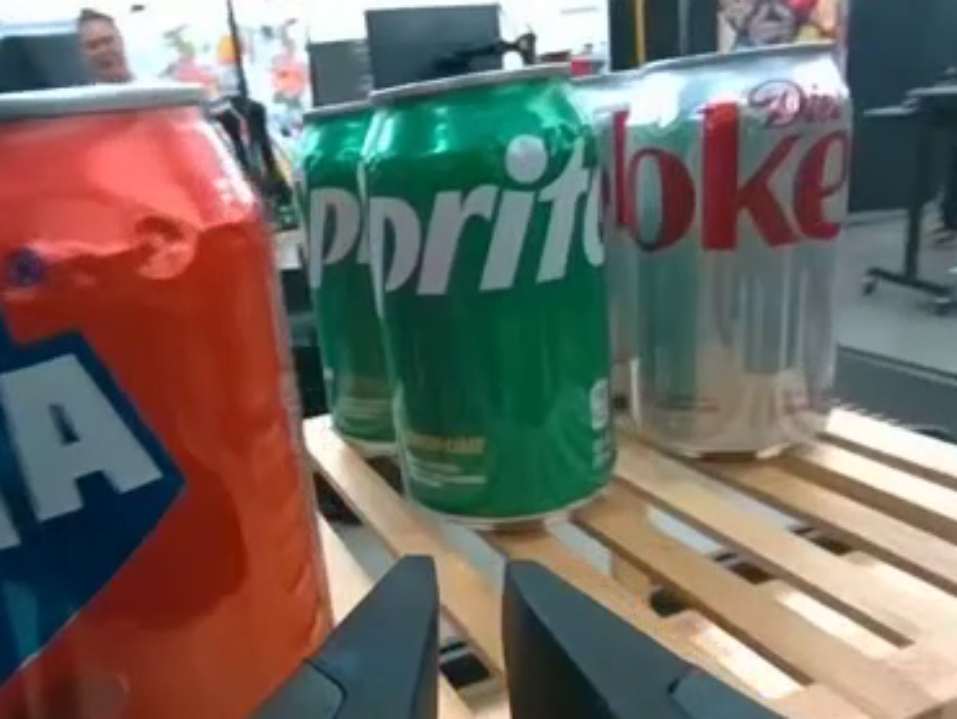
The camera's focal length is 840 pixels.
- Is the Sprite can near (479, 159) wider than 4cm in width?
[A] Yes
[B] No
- A
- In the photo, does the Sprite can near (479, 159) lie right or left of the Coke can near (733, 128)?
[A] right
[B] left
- B
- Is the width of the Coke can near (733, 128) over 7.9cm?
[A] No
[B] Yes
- A
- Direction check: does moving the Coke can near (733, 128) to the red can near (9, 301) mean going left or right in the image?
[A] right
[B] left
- B
